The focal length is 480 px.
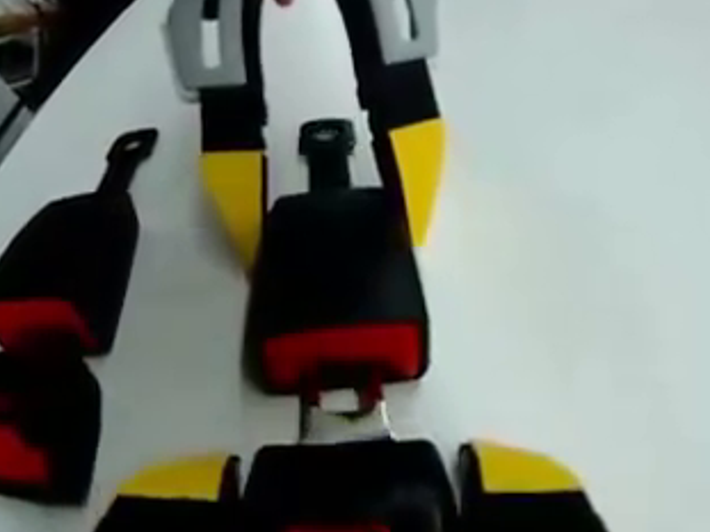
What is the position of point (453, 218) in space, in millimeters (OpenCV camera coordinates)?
(41, -20, 199)

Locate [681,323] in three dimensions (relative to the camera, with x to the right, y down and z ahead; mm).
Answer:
(126, 24, 154)

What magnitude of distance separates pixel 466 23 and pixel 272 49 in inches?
6.68

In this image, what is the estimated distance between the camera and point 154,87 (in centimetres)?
31.1

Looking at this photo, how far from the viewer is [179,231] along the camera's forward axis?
199mm

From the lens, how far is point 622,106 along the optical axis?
0.271 meters

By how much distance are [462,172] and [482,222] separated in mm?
36

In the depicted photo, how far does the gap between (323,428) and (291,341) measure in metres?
0.026

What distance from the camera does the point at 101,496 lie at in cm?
11.9

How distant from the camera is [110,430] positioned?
0.441ft

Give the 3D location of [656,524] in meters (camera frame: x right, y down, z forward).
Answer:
(0.089, 0.077, 0.106)

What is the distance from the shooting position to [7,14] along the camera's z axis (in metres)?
1.260

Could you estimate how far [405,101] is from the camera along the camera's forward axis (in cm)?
15.6

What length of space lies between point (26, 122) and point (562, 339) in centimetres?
38.0

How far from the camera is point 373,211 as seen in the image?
16.1cm

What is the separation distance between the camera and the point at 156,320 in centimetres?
16.6

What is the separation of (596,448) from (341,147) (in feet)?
0.539

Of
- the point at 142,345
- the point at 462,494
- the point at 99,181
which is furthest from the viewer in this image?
the point at 99,181

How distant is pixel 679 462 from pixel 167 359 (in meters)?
0.173

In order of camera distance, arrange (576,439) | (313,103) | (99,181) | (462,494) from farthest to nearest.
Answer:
(313,103) > (99,181) > (576,439) > (462,494)

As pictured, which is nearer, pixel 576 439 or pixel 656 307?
pixel 576 439

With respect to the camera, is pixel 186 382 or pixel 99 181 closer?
pixel 186 382
